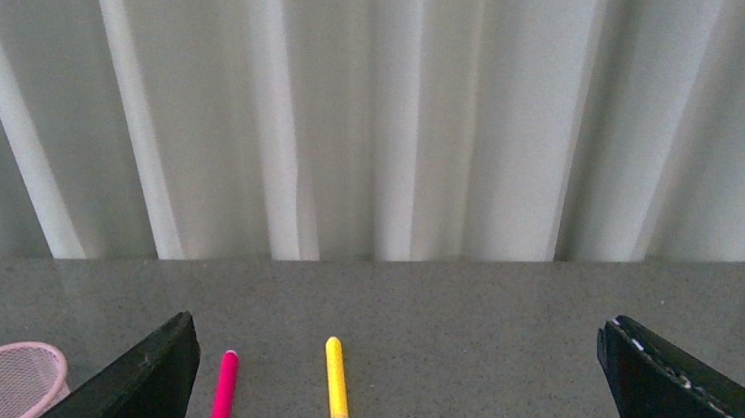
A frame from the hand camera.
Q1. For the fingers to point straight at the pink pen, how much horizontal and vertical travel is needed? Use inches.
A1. 4.9 inches left / 11.4 inches down

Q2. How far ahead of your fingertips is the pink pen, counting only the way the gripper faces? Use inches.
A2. 9.1 inches

